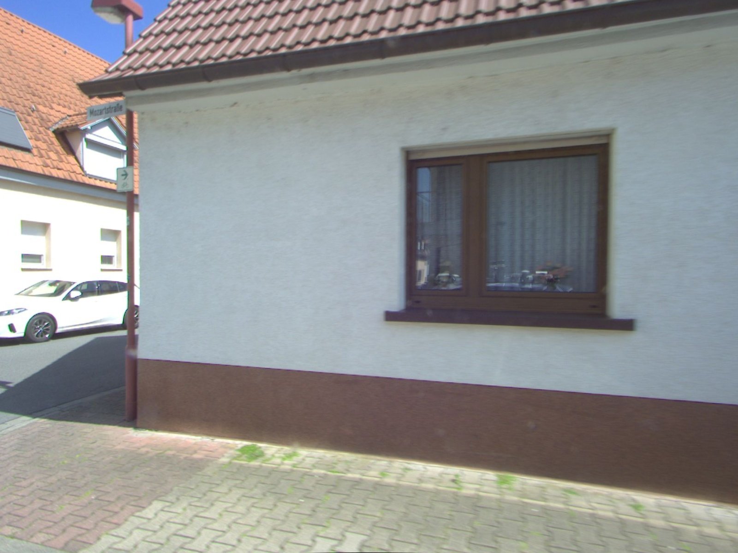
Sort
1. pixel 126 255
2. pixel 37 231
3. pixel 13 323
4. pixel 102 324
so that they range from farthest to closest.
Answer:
pixel 126 255 > pixel 37 231 > pixel 102 324 > pixel 13 323

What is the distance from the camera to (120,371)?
281 inches

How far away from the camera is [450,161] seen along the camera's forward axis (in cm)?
382

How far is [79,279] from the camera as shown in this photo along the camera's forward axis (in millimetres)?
11691

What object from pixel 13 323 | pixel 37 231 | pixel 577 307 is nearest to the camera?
pixel 577 307

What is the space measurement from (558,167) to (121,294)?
1225 centimetres

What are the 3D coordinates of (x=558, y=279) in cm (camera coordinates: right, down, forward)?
(153, 2, 366)

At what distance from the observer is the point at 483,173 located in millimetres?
3694

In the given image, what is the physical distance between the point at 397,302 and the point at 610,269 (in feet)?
5.32

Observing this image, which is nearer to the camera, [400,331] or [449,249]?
[400,331]

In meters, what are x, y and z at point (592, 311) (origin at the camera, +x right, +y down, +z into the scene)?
(1.70, 0.26, 3.46)

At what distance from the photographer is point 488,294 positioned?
12.0 ft

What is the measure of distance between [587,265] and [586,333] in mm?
700

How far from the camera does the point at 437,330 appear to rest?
3.61m

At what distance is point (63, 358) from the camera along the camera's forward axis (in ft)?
26.4

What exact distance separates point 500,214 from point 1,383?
699 centimetres

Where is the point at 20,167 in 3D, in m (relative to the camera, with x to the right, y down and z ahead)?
(-9.42, -2.84, 12.18)

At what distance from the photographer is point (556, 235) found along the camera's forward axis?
3.87 meters

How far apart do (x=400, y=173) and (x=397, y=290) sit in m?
0.92

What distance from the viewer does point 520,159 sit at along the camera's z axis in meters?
3.61

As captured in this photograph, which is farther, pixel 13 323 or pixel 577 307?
pixel 13 323

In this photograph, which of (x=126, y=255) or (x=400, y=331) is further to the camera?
(x=126, y=255)

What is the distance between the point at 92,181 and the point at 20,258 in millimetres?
3252
